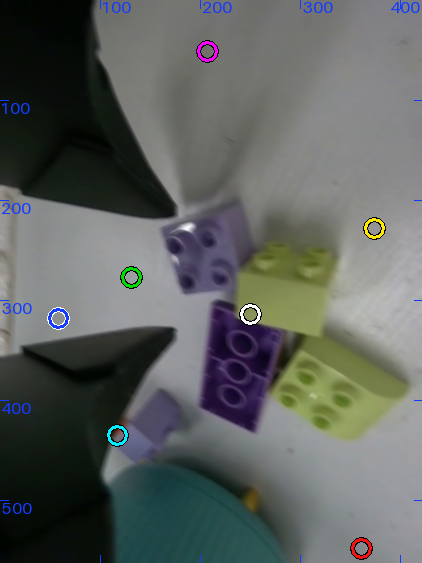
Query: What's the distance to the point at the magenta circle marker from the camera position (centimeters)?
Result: 12.7
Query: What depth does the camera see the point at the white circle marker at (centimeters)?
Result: 12.7
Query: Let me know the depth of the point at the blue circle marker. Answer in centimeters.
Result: 24.0
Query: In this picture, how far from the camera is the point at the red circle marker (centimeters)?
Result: 19.5
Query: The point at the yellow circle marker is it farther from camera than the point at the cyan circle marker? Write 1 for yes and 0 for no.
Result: 0
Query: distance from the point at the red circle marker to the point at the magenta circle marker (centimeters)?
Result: 26.3
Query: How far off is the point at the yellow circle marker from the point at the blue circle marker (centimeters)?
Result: 20.6
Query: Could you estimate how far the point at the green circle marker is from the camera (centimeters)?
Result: 19.2
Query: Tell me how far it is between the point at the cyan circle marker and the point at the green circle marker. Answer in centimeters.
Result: 13.8
